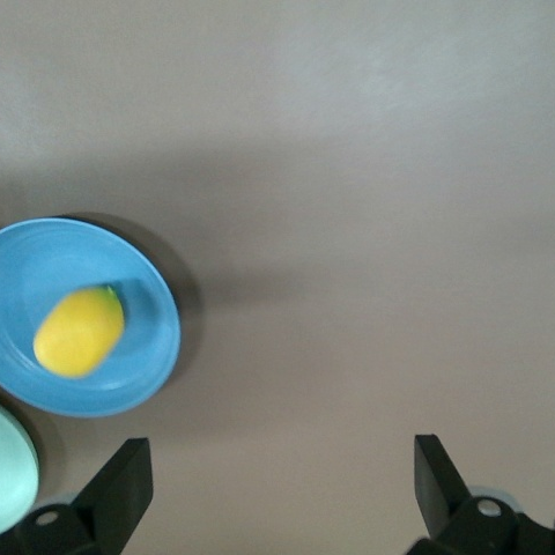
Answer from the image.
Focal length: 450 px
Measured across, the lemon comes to 6 cm.
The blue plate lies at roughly 41 cm from the camera.
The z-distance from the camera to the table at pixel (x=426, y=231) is 42 cm.
